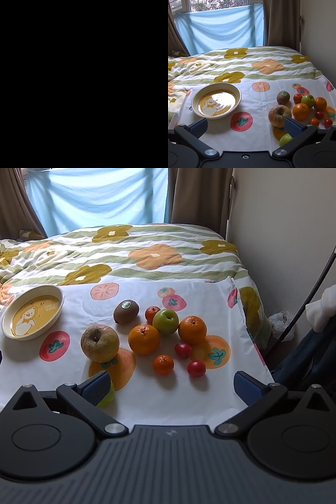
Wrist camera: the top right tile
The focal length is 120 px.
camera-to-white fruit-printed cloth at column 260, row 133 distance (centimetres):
33.8
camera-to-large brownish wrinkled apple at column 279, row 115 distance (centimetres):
32.8
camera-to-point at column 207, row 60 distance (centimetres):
122.1
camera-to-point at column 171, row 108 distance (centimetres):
65.2
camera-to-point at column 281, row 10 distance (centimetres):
128.6
